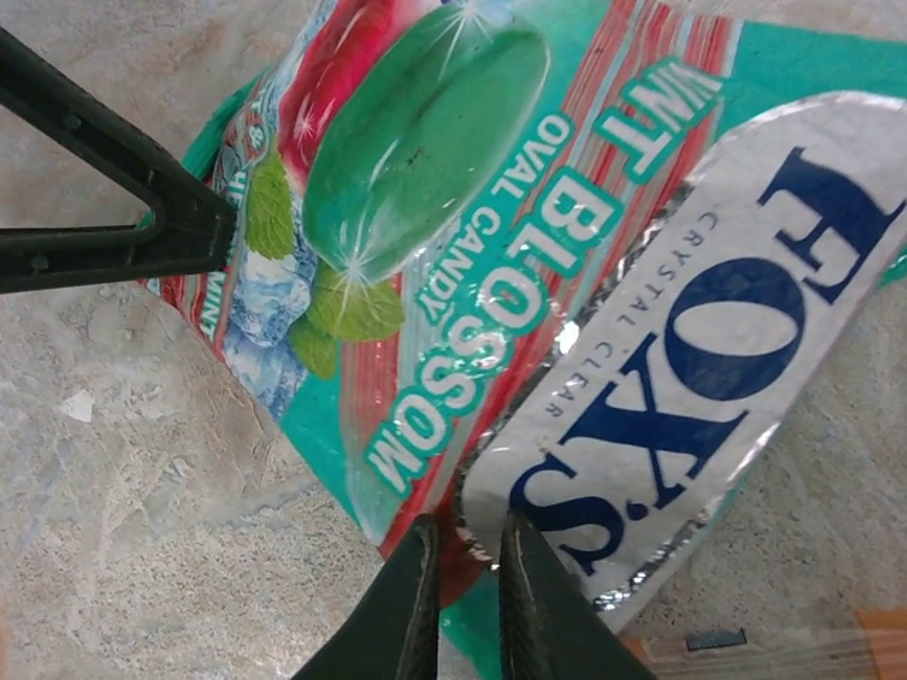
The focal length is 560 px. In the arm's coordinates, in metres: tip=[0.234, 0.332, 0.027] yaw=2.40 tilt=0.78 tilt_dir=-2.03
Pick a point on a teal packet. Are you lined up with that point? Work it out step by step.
Teal packet: pixel (445, 173)
Going straight down, the gripper lands at: (470, 543)
Error right in the picture ~ 0.003 m
Error up in the picture ~ 0.057 m
Picture right, in the arm's axes = (cos(yaw), sin(yaw)) = (cos(2.40), sin(2.40)) = (-0.737, 0.675)
Picture up, in the arm's axes = (-sin(yaw), cos(yaw)) = (-0.675, -0.737)
Move = error right * picture right + error up * picture up = 0.003 * (-0.737, 0.675) + 0.057 * (-0.675, -0.737) = (-0.041, -0.040) m
Goal = tip + move = (0.234, 0.332) + (-0.041, -0.040) = (0.193, 0.292) m
Length of the move = sqrt((-0.041)**2 + (-0.040)**2) = 0.057 m
Lined up (within 0.02 m)? 0.057 >= 0.02, so no
